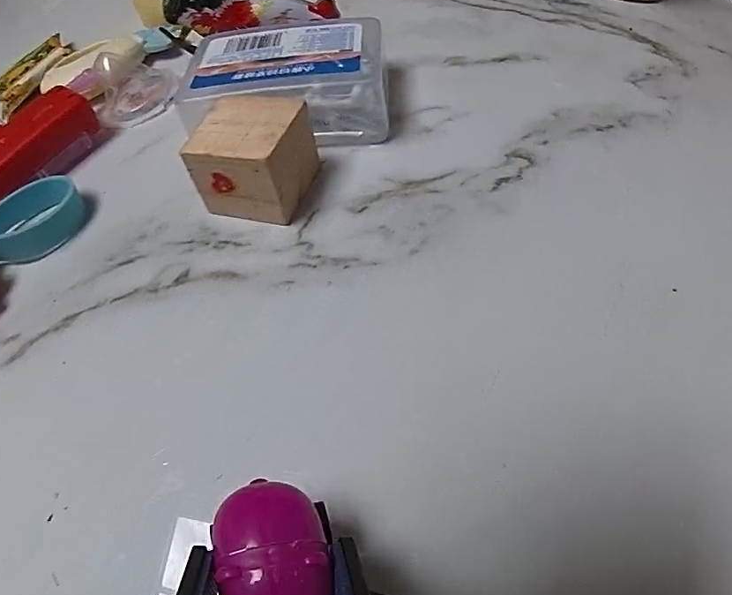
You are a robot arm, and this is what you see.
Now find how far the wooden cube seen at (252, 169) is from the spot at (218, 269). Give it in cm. 3.9
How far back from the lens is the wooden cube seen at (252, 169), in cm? 18.0
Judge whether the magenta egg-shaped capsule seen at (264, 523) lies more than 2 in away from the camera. yes
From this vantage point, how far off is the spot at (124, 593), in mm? 129
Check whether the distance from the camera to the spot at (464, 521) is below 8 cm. no
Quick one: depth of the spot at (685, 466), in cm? 14.1
